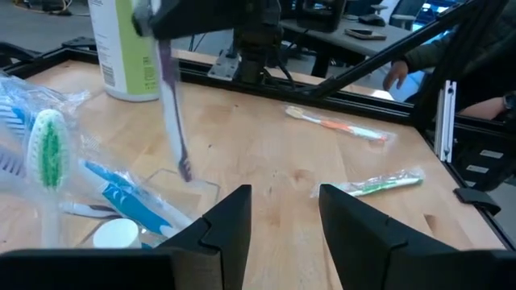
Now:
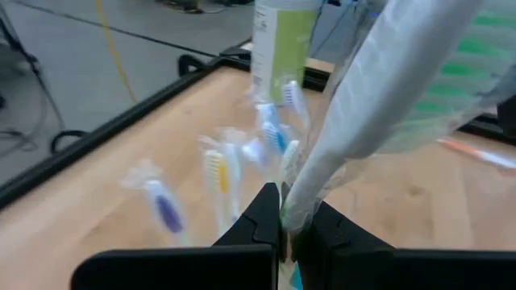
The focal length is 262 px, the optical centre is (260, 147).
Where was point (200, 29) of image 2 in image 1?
[69, 33]
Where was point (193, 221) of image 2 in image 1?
out of view
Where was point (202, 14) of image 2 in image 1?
[72, 16]
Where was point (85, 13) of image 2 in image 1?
out of view
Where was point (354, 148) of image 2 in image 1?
moved
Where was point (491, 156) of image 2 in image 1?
[361, 131]
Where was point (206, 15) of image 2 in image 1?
[78, 18]
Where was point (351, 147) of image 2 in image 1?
moved
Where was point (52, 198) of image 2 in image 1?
out of view
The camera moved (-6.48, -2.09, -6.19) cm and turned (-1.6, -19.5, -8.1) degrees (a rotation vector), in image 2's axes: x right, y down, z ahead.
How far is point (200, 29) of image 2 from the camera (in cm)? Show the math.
In image 1: (69, 33)
Lens distortion: small
Corrected for the turn = (69, 33) rotated by (1.6, 19.5, 8.1) degrees = (195, 26)
Disparity in x = 195 − 200 = -5 px, too small to triangulate
Estimated depth ≈ 337.0 cm
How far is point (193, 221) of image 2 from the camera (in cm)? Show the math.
In image 1: out of view, so can't triangulate
Estimated depth ≈ 32.3 cm
